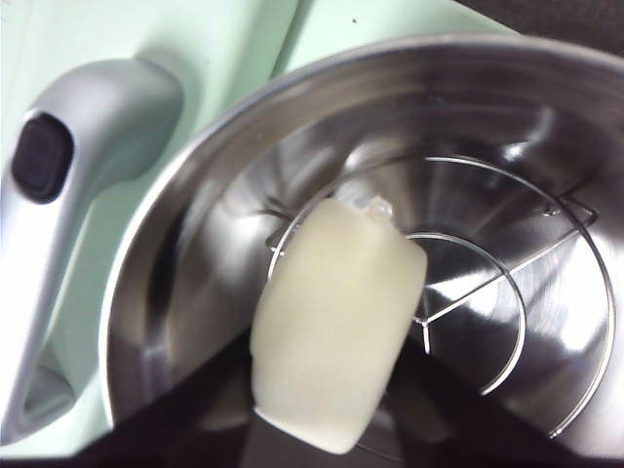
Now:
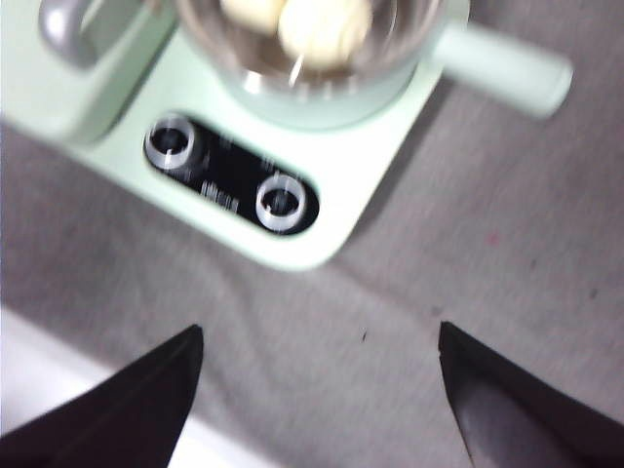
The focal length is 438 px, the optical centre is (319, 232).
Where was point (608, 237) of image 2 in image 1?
out of view
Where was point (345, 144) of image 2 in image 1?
out of view
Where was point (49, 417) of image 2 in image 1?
on the gripper
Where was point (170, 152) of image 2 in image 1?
out of view
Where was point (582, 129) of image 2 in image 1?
out of view
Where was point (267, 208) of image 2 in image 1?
out of view
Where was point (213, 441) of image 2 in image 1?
out of view
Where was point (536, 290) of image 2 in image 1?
out of view
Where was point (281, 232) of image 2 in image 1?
out of view
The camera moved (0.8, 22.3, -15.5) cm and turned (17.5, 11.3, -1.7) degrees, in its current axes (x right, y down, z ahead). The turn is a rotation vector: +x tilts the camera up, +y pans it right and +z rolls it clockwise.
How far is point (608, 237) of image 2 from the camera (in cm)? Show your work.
Match in image 1: out of view, so can't triangulate
Depth by eye ≈ 35.5 cm
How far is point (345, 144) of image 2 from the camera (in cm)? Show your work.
Match in image 1: out of view, so can't triangulate
Depth by eye ≈ 31.0 cm
